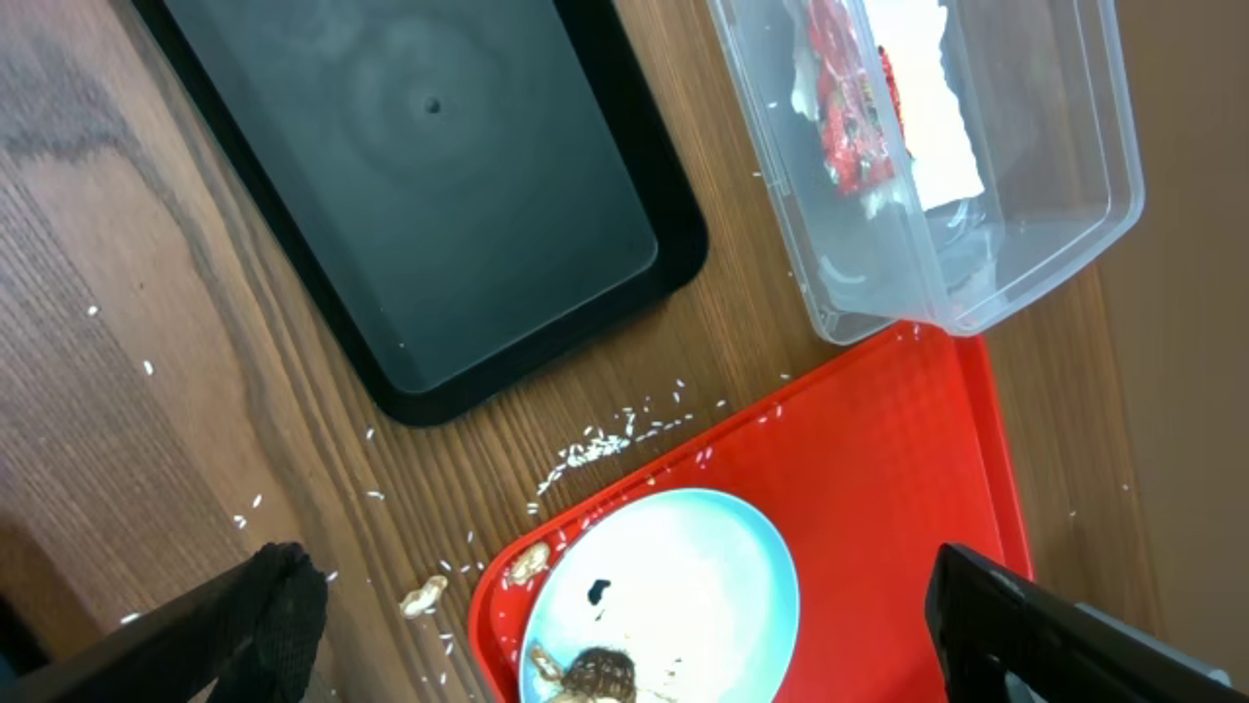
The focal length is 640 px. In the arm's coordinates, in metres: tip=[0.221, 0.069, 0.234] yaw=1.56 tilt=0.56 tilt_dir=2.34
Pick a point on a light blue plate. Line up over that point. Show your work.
Light blue plate: pixel (687, 549)
Going straight down, the gripper lands at: (421, 383)
Gap right in the picture ≈ 0.152 m
Gap up in the picture ≈ -0.107 m
Picture right, in the arm's axes = (cos(yaw), sin(yaw)) = (cos(1.56), sin(1.56)) = (0.011, 1.000)
Picture up, in the arm's axes = (-sin(yaw), cos(yaw)) = (-1.000, 0.011)
Move = gap right * picture right + gap up * picture up = 0.152 * (0.011, 1.000) + (-0.107) * (-1.000, 0.011) = (0.109, 0.151) m
Goal = tip + move = (0.221, 0.069) + (0.109, 0.151) = (0.330, 0.220) m
Distance to move = sqrt(0.109^2 + 0.151^2) = 0.186 m
Lined up to begin with (within 0.02 m)? 0.186 >= 0.02, so no
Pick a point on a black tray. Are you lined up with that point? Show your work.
Black tray: pixel (443, 139)
Going straight down, the gripper lands at: (421, 383)
Gap right in the picture ≈ 0.012 m
Gap up in the picture ≈ 0.123 m
Picture right, in the arm's axes = (cos(yaw), sin(yaw)) = (cos(1.56), sin(1.56)) = (0.011, 1.000)
Picture up, in the arm's axes = (-sin(yaw), cos(yaw)) = (-1.000, 0.011)
Move = gap right * picture right + gap up * picture up = 0.012 * (0.011, 1.000) + 0.123 * (-1.000, 0.011) = (-0.123, 0.013) m
Goal = tip + move = (0.221, 0.069) + (-0.123, 0.013) = (0.098, 0.082) m
Distance to move = sqrt((-0.123)^2 + 0.013^2) = 0.124 m
Lined up (within 0.02 m)? 0.124 >= 0.02, so no
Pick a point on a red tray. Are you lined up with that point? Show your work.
Red tray: pixel (865, 457)
Going straight down, the gripper lands at: (421, 383)
Gap right in the picture ≈ 0.299 m
Gap up in the picture ≈ -0.065 m
Picture right, in the arm's axes = (cos(yaw), sin(yaw)) = (cos(1.56), sin(1.56)) = (0.011, 1.000)
Picture up, in the arm's axes = (-sin(yaw), cos(yaw)) = (-1.000, 0.011)
Move = gap right * picture right + gap up * picture up = 0.299 * (0.011, 1.000) + (-0.065) * (-1.000, 0.011) = (0.068, 0.298) m
Goal = tip + move = (0.221, 0.069) + (0.068, 0.298) = (0.289, 0.367) m
Distance to move = sqrt(0.068^2 + 0.298^2) = 0.306 m
Lined up (within 0.02 m)? 0.306 >= 0.02, so no
